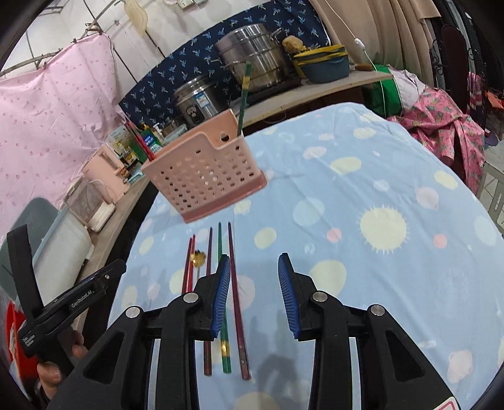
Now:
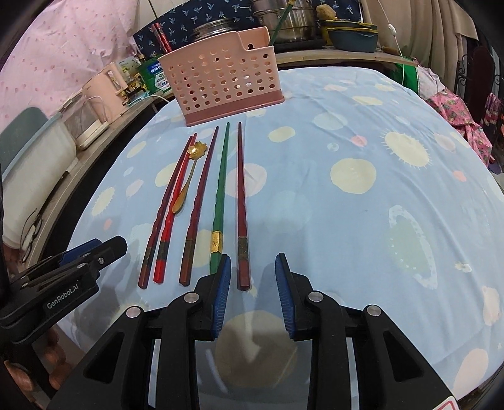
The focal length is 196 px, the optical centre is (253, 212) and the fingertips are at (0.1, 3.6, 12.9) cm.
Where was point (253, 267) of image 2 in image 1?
[252, 365]
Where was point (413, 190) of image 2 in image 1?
[382, 284]
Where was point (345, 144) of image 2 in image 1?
[320, 243]
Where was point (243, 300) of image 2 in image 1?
[247, 385]
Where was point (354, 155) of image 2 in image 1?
[328, 256]
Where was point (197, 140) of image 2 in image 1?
[196, 246]
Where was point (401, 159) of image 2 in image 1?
[375, 248]
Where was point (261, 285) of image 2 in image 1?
[258, 376]
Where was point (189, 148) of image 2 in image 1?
[191, 254]
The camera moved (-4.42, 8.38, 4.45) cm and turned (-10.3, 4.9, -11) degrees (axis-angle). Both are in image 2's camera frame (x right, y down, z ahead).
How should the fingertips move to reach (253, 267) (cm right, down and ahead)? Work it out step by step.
In image 1: (252, 365)
Lens distortion: too large to triangulate
Estimated depth ≈ 13.5 cm
Right of the camera = (x - centre x) * depth / focal length = (253 - 253) * 13.5 / 196 = 0.0 cm
Down from the camera = (y - centre y) * depth / focal length = (267 - 212) * 13.5 / 196 = 3.8 cm
From the fingertips = (right, down, depth) - fingertips = (0.0, 3.8, 13.5) - (0.1, 3.6, 12.9) = (-0.1, 0.2, 0.6) cm
Between the fingers? yes
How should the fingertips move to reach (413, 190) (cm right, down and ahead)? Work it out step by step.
In image 1: (382, 284)
Lens distortion: too large to triangulate
Estimated depth ≈ 13.4 cm
Right of the camera ≈ 14.6 cm
Down from the camera ≈ -2.0 cm
From the fingertips = (right, down, depth) - fingertips = (14.6, -2.0, 13.4) - (0.1, 3.6, 12.9) = (14.5, -5.6, 0.5) cm
Between the fingers? no
